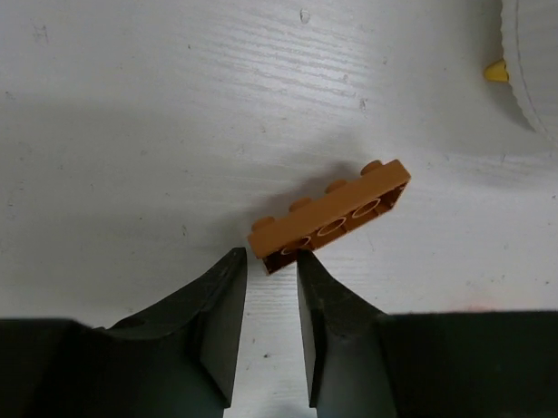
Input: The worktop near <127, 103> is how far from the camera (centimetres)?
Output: Somewhere near 12.6 centimeters.
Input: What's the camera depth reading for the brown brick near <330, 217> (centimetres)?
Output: Around 12.8 centimeters.
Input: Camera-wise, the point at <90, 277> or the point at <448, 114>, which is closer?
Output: Closer: the point at <90, 277>
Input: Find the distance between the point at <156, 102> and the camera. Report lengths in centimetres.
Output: Close to 12.8 centimeters.
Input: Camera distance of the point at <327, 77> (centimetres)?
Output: The point at <327, 77> sits about 14.2 centimeters away.
